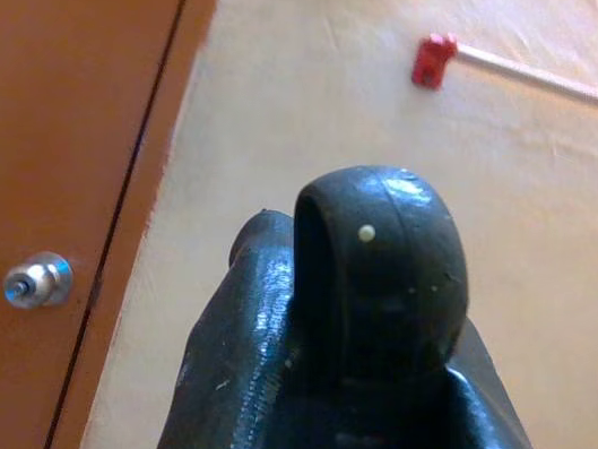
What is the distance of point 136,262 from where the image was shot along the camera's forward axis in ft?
1.69

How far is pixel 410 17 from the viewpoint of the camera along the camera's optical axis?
0.53m

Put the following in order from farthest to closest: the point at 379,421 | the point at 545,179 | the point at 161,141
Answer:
1. the point at 545,179
2. the point at 161,141
3. the point at 379,421

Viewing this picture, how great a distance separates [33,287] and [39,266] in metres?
0.02

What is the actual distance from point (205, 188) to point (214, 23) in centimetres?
19.1

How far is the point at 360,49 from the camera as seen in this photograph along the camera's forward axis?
52.7 centimetres

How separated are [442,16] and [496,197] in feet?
0.74

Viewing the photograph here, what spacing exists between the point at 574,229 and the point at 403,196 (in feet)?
1.90

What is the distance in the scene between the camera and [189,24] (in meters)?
0.48

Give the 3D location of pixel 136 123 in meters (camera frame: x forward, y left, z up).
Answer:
(0.492, 0.179, 0.111)

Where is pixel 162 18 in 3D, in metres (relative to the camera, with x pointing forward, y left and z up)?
(0.485, 0.150, 0.226)

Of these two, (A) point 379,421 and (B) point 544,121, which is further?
(B) point 544,121

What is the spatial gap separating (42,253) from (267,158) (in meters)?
0.28

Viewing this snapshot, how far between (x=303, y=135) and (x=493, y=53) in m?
0.25

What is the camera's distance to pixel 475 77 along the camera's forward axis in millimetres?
540

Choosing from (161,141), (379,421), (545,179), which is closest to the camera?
(379,421)

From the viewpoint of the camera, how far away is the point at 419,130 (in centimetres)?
53.0

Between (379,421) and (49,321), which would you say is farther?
(49,321)

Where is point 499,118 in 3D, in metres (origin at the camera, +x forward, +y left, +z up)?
(0.542, -0.238, 0.127)

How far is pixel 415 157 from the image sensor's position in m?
0.53

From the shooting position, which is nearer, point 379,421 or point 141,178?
point 379,421

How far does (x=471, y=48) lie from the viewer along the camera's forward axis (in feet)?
1.77

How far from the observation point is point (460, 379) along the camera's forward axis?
0.208 ft
